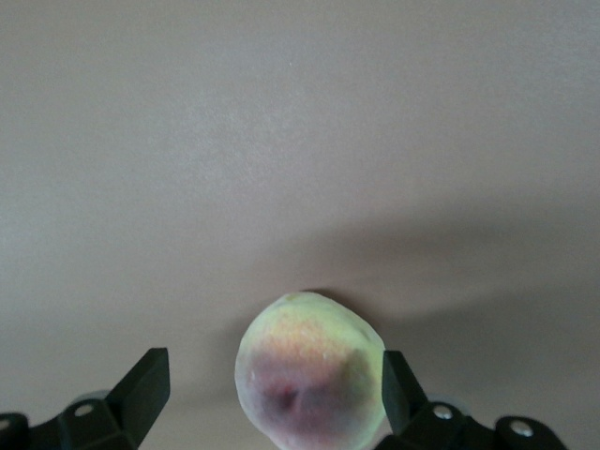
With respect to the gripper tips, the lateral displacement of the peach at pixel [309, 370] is 1.4 cm to the right.
